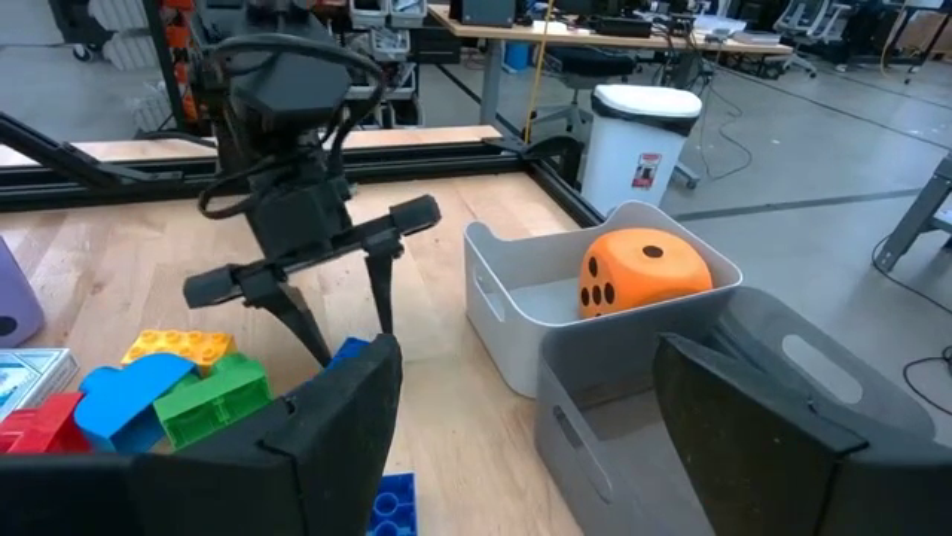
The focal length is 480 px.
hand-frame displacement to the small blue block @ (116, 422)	Left by 9 inches, down by 5 inches and forward by 5 inches.
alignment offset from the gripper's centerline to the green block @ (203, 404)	Left by 7 inches and down by 5 inches.
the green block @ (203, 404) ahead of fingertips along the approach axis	6 inches.
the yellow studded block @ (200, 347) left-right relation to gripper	Left.
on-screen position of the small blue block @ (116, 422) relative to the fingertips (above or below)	Below.
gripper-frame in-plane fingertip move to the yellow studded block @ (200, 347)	Left by 8 inches and down by 5 inches.
